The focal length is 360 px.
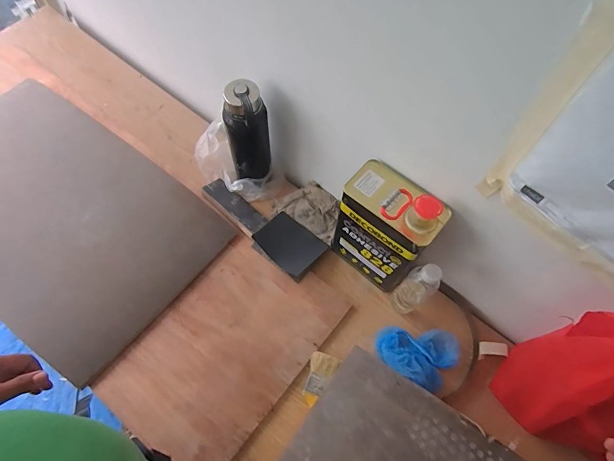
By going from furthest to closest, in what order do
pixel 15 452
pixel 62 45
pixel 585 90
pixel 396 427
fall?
1. pixel 62 45
2. pixel 396 427
3. pixel 585 90
4. pixel 15 452

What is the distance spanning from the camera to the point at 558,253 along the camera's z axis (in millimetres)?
481

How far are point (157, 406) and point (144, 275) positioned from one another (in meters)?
0.262

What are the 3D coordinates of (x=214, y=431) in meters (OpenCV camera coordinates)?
(-0.173, 0.373, 0.644)

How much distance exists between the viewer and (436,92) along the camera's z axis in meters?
0.780

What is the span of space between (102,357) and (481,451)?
701 millimetres

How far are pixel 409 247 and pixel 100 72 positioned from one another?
3.381ft

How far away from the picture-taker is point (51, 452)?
271 millimetres

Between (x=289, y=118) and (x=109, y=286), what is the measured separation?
514 millimetres

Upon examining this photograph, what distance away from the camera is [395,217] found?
59.8cm

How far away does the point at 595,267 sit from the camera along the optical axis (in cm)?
44.4

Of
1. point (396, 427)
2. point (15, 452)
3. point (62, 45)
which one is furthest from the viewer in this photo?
point (62, 45)

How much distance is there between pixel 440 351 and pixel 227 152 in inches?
25.89

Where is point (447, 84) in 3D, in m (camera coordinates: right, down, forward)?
(0.283, -0.293, 0.765)

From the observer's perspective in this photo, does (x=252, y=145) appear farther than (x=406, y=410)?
Yes

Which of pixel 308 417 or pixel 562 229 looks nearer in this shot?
pixel 562 229

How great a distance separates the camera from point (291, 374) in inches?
27.30

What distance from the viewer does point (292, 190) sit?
2.942 ft

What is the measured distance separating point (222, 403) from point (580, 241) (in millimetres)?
621

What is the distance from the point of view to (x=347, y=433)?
62.2 cm

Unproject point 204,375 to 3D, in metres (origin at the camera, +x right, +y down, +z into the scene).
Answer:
(-0.202, 0.283, 0.684)

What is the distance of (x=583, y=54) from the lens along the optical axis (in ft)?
1.108

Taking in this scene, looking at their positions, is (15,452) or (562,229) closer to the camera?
(15,452)
